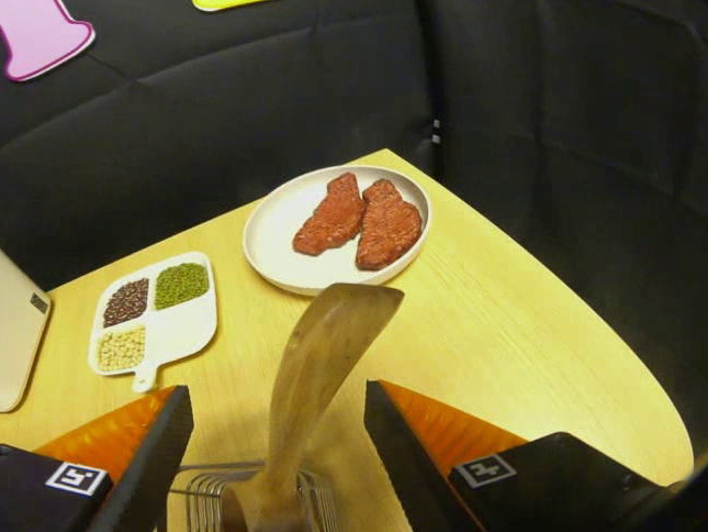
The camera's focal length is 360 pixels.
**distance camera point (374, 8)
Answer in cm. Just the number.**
50.9

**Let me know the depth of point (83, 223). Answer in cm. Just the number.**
45.7

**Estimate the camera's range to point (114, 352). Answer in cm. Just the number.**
28.8

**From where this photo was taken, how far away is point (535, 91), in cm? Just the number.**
54.1

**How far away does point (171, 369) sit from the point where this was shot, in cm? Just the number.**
28.2

